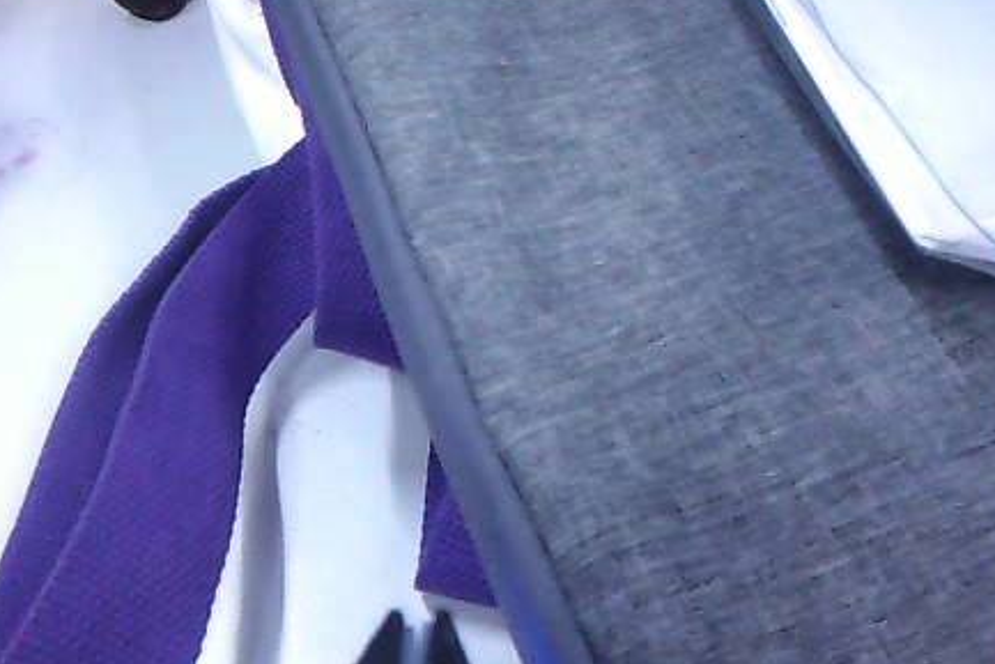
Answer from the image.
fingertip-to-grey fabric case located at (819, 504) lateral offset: Right 0.050m.
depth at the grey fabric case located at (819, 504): 0.143m.
